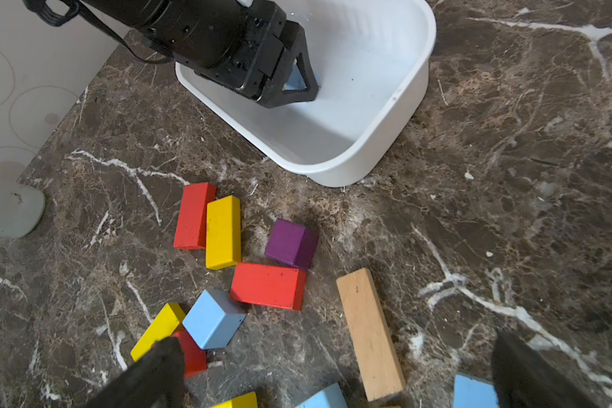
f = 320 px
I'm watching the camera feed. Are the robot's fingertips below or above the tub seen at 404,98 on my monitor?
The robot's fingertips appear below the tub seen at 404,98 in the picture.

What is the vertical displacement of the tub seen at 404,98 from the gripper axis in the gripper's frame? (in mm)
Around 29 mm up, I think.

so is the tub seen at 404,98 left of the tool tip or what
no

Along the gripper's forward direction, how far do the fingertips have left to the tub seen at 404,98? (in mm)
Around 169 mm forward.

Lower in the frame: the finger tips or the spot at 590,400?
In the frame, the spot at 590,400 appears lower than the finger tips.

